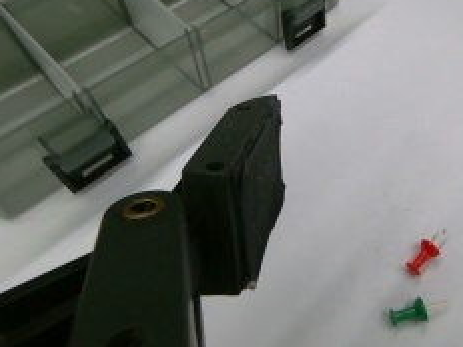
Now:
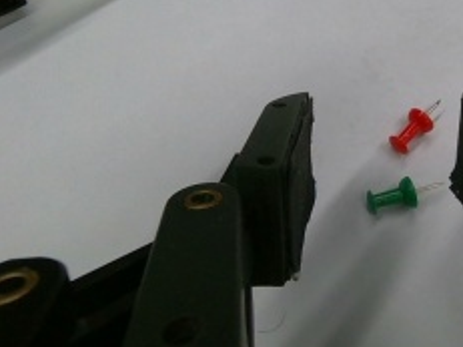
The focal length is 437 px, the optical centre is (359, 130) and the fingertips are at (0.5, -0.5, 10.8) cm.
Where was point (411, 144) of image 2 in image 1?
[422, 268]
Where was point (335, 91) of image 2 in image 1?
[361, 218]
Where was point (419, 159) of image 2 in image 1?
[429, 280]
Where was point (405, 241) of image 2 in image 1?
out of view
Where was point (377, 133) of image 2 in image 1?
[396, 257]
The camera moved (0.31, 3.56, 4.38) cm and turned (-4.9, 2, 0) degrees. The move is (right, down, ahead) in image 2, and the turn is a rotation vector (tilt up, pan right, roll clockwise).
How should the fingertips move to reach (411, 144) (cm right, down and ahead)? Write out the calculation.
Match in image 1: (422, 268)
Lens distortion: small
Corrected for the turn = (422, 268) rotated by (4.9, -2, 0) degrees = (405, 227)
Parallax in y = 227 - 144 = 83 px
Pixels from centre = 227 - 130 = 97 px
Depth = (focal length * move down - pixels from centre * move ahead) / parallax = (437 * 3.56 - 97 * 4.38) / 83 = (1555.72 - 424.86) / 83 = 1130.86 / 83 = 13.6 cm
Right of the camera = (x - centre x) * depth / focal length = (411 - 359) * 13.6 / 437 = 1.6 cm
Down from the camera = (y - centre y) * depth / focal length = (144 - 130) * 13.6 / 437 = 0.4 cm
From the fingertips = (right, down, depth) - fingertips = (1.6, 0.4, 13.6) - (0.5, -0.5, 10.8) = (1.1, 0.9, 2.8) cm
Is that point where the fingertips would close? no
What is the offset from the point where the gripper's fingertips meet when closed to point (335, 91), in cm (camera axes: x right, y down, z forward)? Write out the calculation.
Match in image 1: (361, 218)
Lens distortion: small
Corrected for the turn = (361, 218) rotated by (4.9, -2, 0) degrees = (346, 180)
Parallax in y = 180 - 91 = 89 px
Pixels from centre = 180 - 130 = 50 px
Depth = (focal length * move down - pixels from centre * move ahead) / parallax = (437 * 3.56 - 50 * 4.38) / 89 = (1555.72 - 219) / 89 = 1336.72 / 89 = 15.0 cm
Right of the camera = (x - centre x) * depth / focal length = (335 - 359) * 15.0 / 437 = -0.8 cm
Down from the camera = (y - centre y) * depth / focal length = (91 - 130) * 15.0 / 437 = -1.3 cm
From the fingertips = (right, down, depth) - fingertips = (-0.8, -1.3, 15.0) - (0.5, -0.5, 10.8) = (-1.3, -0.8, 4.2) cm
Is that point where the fingertips would close? no
